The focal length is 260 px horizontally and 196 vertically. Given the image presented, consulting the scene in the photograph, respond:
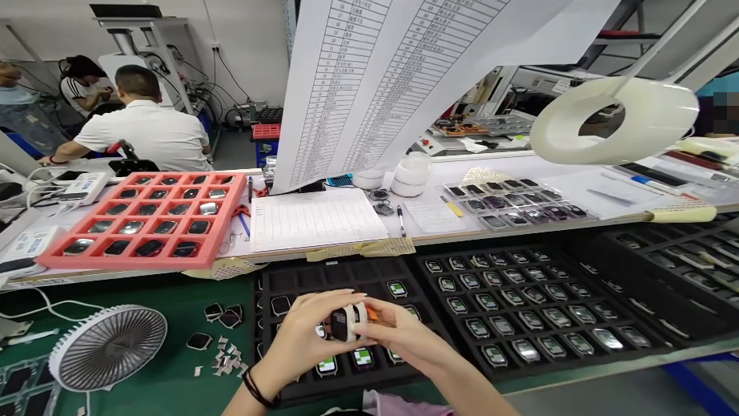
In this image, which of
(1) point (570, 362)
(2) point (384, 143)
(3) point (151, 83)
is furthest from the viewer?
(3) point (151, 83)

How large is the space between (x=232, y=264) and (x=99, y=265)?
23.9cm

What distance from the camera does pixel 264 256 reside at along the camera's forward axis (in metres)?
0.497

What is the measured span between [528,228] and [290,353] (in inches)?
24.83

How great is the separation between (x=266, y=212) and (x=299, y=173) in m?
0.373

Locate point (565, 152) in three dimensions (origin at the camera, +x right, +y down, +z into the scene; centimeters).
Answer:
(23.8, -9.2, 36.8)

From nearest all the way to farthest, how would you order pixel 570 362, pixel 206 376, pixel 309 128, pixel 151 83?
1. pixel 309 128
2. pixel 206 376
3. pixel 570 362
4. pixel 151 83

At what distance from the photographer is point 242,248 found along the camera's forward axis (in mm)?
491

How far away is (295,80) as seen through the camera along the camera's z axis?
168 mm

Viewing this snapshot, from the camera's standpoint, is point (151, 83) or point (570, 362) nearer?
point (570, 362)

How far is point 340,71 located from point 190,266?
478 millimetres

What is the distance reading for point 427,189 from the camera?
2.476 feet

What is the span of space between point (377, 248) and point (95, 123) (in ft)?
4.388

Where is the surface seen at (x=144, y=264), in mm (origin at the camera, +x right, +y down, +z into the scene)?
(-416, 142, 407)

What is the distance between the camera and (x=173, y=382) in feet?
1.547

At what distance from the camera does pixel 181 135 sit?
1056 mm

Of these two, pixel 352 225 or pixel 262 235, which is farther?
pixel 352 225

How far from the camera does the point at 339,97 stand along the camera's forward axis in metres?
0.222

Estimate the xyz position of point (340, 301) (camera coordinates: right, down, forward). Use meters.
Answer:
(-0.035, 0.141, 0.295)

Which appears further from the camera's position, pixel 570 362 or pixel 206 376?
pixel 570 362

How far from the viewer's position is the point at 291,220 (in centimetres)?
57.5

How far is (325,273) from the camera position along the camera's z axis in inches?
25.38

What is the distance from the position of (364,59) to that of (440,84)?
3.86 inches
